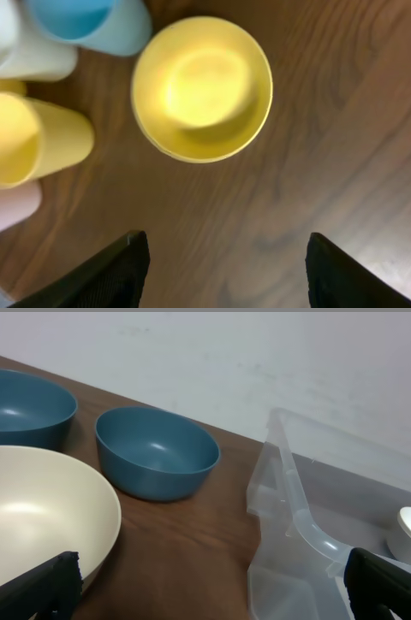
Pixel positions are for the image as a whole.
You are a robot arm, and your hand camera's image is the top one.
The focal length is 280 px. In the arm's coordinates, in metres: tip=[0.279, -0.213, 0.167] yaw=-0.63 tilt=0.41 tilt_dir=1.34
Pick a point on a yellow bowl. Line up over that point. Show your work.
Yellow bowl: pixel (201, 88)
Where the gripper would land: (254, 178)
Gap right in the image ≈ -0.052 m
Gap up in the image ≈ 0.088 m
Image right, in the arm's axes = (cos(yaw), sin(yaw)) = (cos(-0.63), sin(-0.63)) = (0.808, -0.589)
Image up, in the arm's axes = (-sin(yaw), cos(yaw)) = (0.589, 0.808)
Move = gap right × image right + gap up × image up = -0.052 × (0.808, -0.589) + 0.088 × (0.589, 0.808) = (0.010, 0.102) m
Target = tip + move = (0.279, -0.213) + (0.010, 0.102) = (0.289, -0.111) m
Distance to move = √(0.010² + 0.102²) = 0.102 m
Lined up before moving (within 0.02 m)? 0.102 ≥ 0.02, so no
